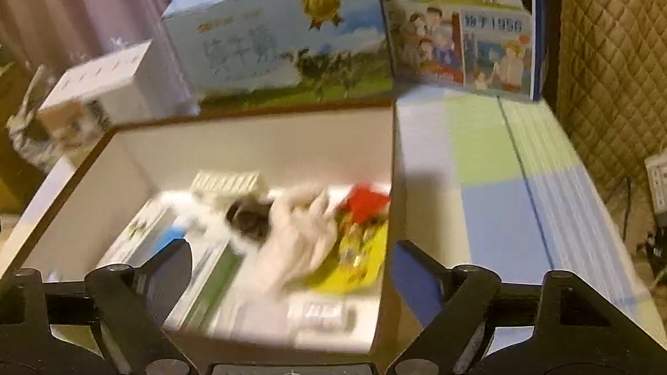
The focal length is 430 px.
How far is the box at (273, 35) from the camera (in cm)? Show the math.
Physical size ~ 27.1 cm
Endpoints: (177, 53), (382, 16)
Size in pixels = sqrt((382 - 177)**2 + (53 - 16)**2) = 208 px
Depth = focal length * physical size / size in pixels = 430 * 27.1 / 208 = 56.0 cm
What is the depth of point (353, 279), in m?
0.371
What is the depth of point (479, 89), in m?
0.545
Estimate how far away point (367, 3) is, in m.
0.498
